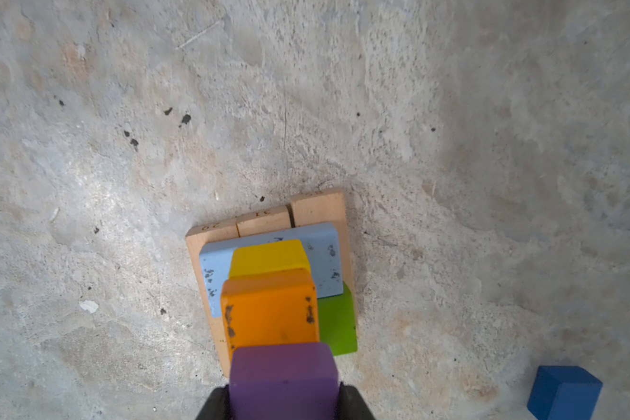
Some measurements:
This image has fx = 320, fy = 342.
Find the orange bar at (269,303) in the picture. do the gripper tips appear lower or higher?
lower
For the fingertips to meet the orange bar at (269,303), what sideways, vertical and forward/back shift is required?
0.3 cm to the left, 2.5 cm up, 1.4 cm forward
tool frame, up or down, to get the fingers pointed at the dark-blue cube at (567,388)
down
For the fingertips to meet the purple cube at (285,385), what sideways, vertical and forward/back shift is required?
0.2 cm to the right, 1.4 cm up, 0.4 cm back
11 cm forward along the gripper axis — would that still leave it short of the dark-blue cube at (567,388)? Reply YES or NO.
NO
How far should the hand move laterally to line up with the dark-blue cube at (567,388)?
17.0 cm to the right
